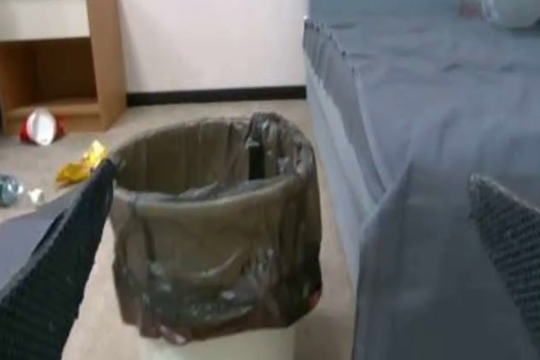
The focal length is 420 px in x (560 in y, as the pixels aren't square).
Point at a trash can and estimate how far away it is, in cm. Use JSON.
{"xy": [216, 209], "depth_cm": 38.5}
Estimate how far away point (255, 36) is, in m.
1.723
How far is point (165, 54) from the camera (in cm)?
173.9
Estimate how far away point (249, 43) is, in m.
1.733
